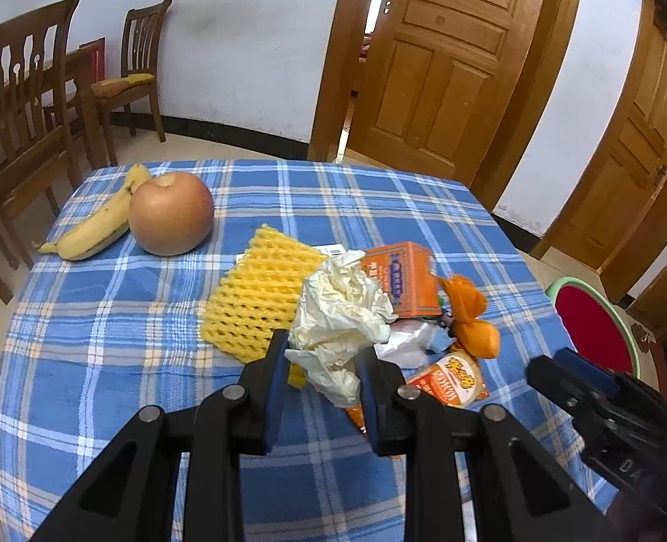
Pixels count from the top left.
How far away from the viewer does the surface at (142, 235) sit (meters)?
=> 0.176m or so.
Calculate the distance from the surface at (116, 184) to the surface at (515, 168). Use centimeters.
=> The distance is about 141.3cm.
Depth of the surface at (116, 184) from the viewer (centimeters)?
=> It's about 25.7cm away.
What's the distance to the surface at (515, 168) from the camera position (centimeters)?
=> The depth is 106.2cm.
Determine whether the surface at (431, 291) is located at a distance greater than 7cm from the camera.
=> yes
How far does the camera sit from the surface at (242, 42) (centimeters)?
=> Somewhere near 100.9cm.
